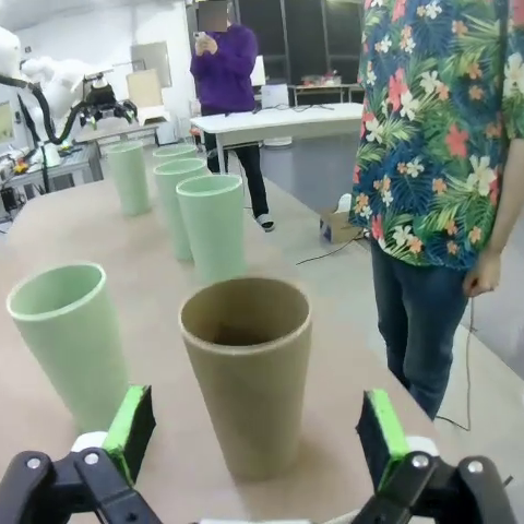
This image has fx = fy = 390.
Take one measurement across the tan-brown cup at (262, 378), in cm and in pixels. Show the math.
Real span ≈ 7.1 cm
Edge pixels: (197, 378), (305, 378)
Span in pixels = 305 - 197 = 108 px
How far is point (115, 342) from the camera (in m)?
0.328
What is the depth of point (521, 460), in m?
1.031
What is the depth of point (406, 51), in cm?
54.9
